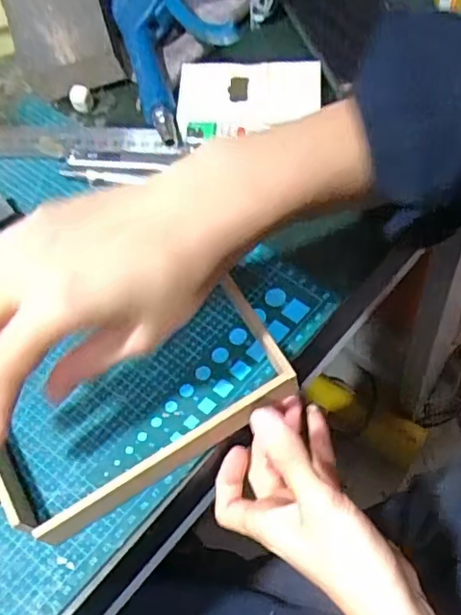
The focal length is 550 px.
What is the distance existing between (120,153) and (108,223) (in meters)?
0.20

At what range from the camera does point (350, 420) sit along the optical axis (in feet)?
3.49

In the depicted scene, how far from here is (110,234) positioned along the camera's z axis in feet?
0.90

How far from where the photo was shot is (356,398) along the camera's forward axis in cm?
105.6

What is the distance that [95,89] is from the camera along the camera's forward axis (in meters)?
0.52

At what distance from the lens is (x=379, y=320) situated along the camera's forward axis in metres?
1.01

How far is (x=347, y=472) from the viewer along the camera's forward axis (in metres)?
1.09

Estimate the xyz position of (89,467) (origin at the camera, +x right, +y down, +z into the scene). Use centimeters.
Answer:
(-8.1, 9.9, 33.2)

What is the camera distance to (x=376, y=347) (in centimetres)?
103.3

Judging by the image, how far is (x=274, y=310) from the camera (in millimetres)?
374

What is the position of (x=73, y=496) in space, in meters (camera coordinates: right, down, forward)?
(-0.088, 0.113, 0.323)

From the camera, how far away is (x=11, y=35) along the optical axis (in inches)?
21.28

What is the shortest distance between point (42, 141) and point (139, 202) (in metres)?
0.23

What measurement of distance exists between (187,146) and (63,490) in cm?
26.3

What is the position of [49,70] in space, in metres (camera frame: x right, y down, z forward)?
(-0.123, -0.157, 0.513)
